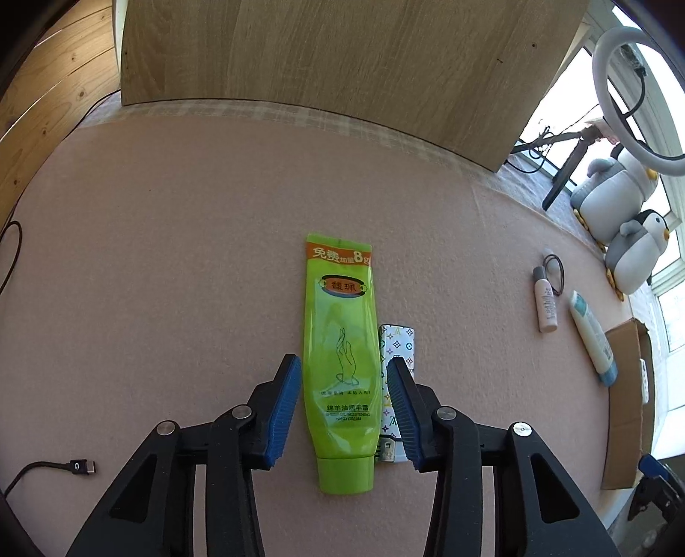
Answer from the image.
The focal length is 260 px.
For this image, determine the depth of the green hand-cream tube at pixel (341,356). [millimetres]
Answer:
Approximately 142 mm.
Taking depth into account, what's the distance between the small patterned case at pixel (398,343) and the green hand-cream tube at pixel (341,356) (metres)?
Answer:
Approximately 0.038 m.
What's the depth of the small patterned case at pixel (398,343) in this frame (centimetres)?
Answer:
Approximately 15.6 cm.
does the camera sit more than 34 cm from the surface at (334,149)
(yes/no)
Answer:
No.
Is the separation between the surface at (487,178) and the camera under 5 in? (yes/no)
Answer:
No.
